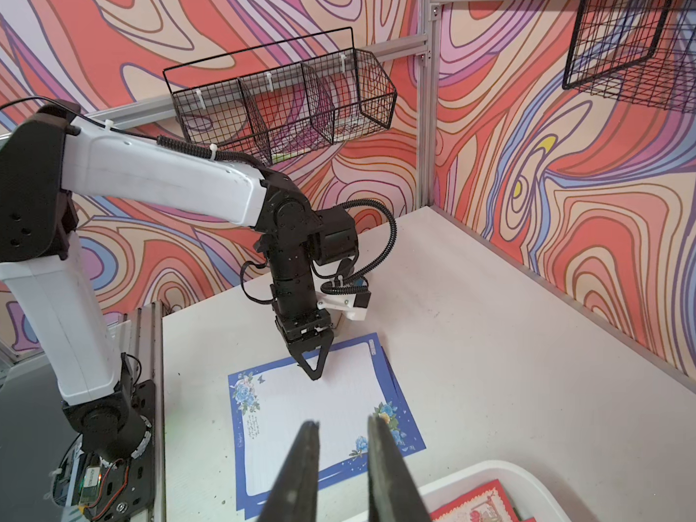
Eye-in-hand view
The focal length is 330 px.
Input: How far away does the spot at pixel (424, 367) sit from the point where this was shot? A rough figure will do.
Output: Maybe 549 millimeters.
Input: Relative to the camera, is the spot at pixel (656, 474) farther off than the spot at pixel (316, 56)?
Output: no
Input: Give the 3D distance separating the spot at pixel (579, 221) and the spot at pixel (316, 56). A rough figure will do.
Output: It comes to 567 millimeters.
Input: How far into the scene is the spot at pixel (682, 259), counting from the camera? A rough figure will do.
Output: It's 473 millimeters away.
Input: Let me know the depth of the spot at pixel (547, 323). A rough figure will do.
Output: I'd say 585 millimeters.
